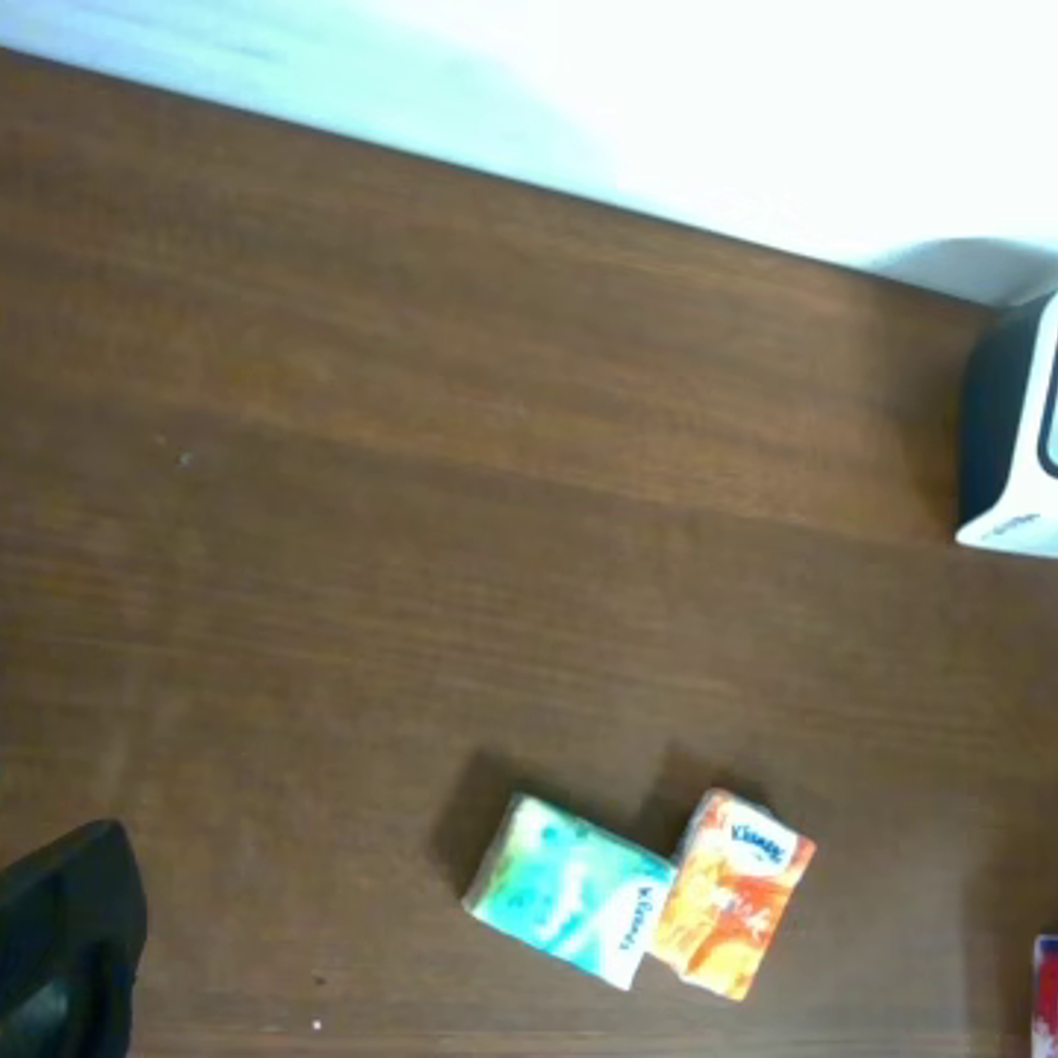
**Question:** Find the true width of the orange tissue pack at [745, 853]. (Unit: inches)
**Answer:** 1.9 inches

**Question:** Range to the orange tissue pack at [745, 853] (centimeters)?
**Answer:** 41.6 centimeters

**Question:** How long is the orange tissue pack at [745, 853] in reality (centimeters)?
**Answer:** 7.7 centimeters

